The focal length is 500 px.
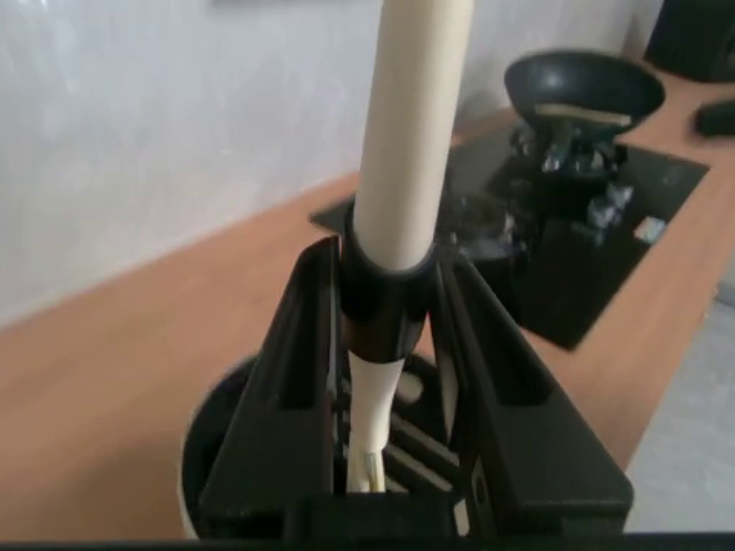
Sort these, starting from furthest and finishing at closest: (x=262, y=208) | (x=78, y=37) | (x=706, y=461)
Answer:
(x=706, y=461) > (x=262, y=208) > (x=78, y=37)

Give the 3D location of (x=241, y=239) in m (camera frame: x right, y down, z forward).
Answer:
(-0.189, -0.055, 0.737)

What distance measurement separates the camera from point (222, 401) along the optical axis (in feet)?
0.76

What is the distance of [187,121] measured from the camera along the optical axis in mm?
662

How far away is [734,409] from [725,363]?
18.1 cm

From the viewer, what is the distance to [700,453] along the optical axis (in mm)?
1296

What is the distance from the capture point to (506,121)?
106.7cm

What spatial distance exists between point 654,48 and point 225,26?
134.0 cm

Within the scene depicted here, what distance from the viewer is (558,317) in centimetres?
59.4

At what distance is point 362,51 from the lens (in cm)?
84.5

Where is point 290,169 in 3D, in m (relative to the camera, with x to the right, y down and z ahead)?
(-0.134, -0.186, 0.857)

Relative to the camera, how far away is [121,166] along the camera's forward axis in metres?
0.62

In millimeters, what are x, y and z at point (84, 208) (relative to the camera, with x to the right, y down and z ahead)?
(-353, -84, 602)

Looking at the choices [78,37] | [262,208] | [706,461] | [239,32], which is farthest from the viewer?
[706,461]

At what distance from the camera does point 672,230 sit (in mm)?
750

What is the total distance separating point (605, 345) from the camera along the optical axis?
22.11 inches

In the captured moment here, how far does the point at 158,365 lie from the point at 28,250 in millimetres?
229

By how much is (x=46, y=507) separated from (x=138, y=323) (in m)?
0.23

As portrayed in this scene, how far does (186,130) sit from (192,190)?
9.1 centimetres

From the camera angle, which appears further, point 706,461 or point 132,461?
point 706,461

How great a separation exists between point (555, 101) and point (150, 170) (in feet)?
2.39

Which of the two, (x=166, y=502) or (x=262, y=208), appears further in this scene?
(x=262, y=208)

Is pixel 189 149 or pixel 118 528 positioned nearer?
pixel 118 528
